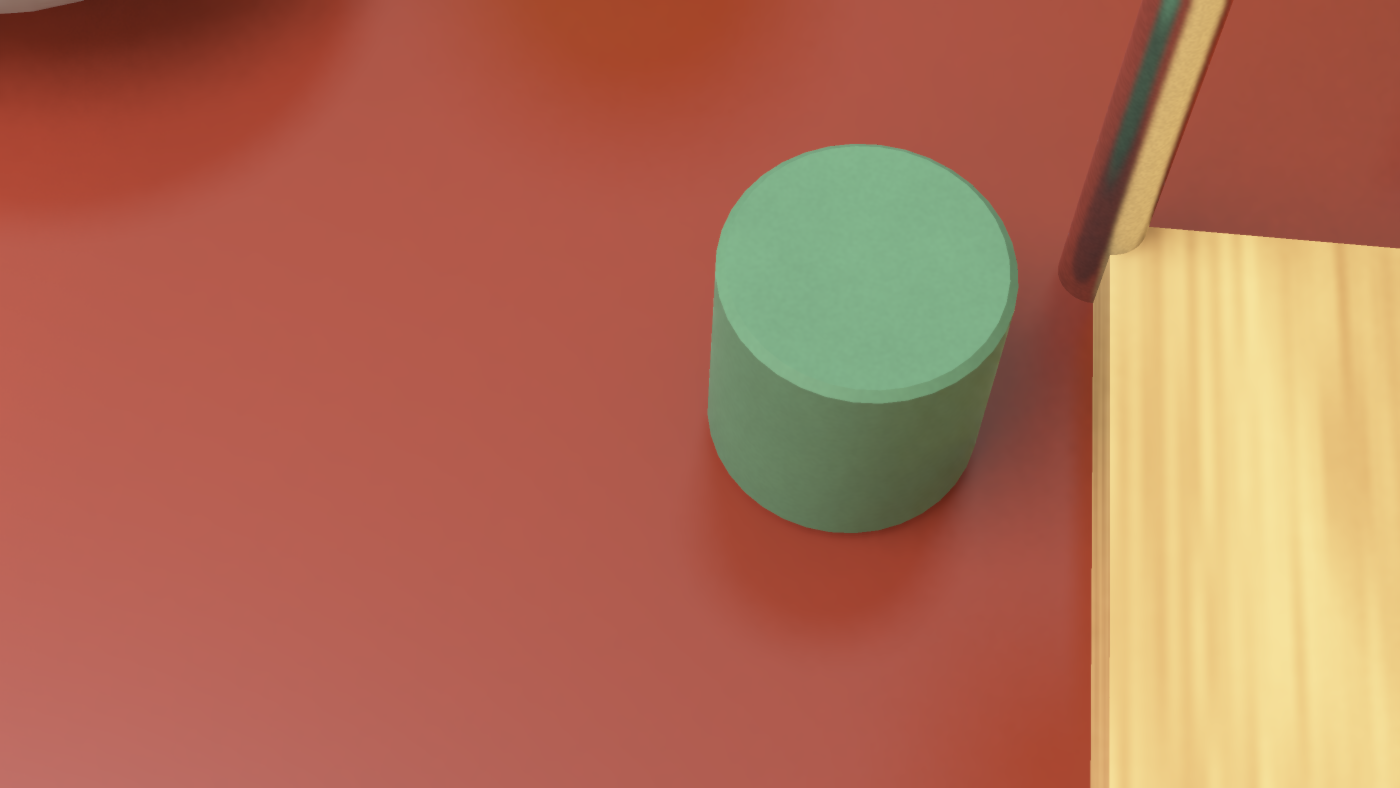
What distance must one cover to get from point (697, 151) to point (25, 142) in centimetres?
10.1

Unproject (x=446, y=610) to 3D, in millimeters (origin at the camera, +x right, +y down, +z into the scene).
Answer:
(-34, 29, 302)

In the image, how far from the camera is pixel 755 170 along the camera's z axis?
0.336 metres

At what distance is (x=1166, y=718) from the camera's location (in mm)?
282

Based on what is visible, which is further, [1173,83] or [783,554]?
[783,554]

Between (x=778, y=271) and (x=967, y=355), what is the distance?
2.6 centimetres

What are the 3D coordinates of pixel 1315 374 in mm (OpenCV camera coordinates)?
(85, -3, 307)

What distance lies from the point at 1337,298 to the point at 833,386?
0.275 ft

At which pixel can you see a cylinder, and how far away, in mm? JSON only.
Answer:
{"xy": [856, 334], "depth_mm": 277}

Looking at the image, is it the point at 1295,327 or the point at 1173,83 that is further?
the point at 1295,327

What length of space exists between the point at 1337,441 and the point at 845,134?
8.8cm

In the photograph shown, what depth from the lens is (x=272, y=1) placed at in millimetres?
349

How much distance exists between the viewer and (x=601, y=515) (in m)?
0.309

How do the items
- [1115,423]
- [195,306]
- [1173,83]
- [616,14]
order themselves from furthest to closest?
[616,14] → [195,306] → [1115,423] → [1173,83]

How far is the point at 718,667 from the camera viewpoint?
0.299 meters

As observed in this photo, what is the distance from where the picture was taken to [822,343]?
27.6cm

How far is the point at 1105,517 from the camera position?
0.299 m

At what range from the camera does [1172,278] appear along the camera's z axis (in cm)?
31.3
